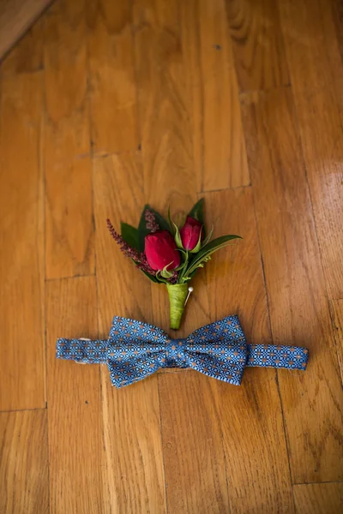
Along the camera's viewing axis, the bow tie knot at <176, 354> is 68.8 centimeters out.
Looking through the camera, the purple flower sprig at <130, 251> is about 68.9 centimeters away.
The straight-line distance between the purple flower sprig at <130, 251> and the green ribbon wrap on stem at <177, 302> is 6.4 centimeters.
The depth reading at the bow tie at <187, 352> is 68.8 centimeters.
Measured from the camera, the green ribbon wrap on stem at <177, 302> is 70.8 centimeters away.
